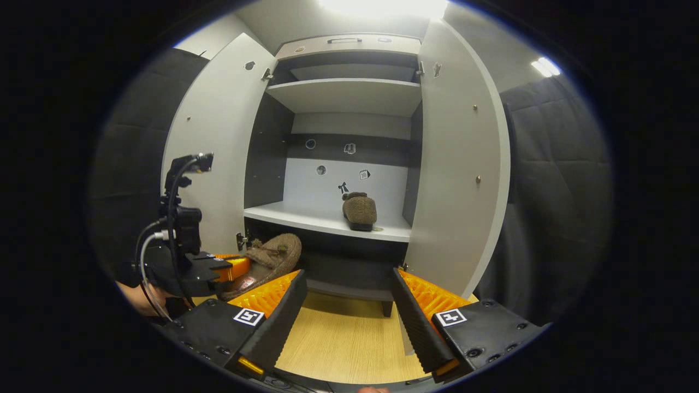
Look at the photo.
> The white shelf at (x=322, y=221) — depth?
45.9 cm.
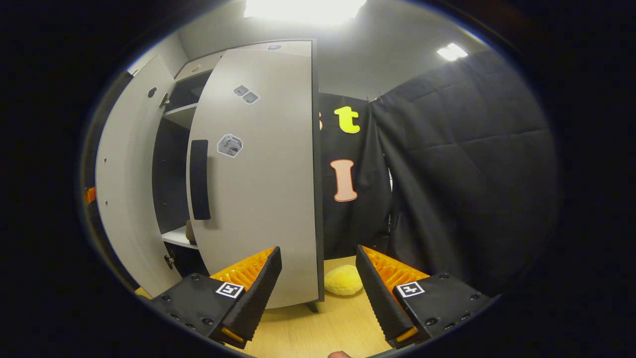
> The spot at (x=278, y=145) — depth?
28.5 cm.
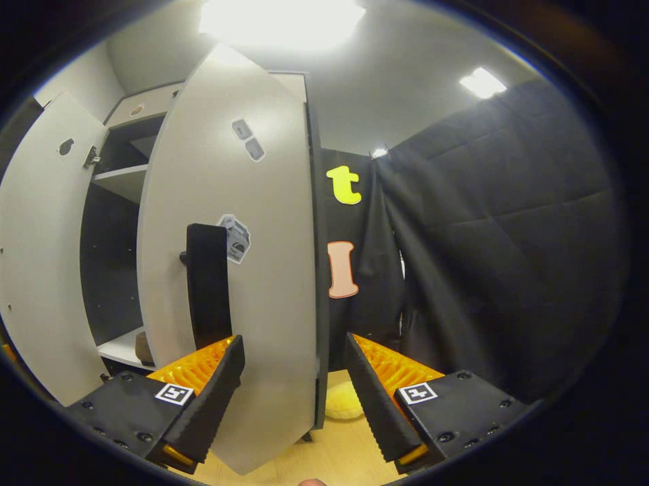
> The spot at (x=124, y=292) — depth?
38.1 cm.
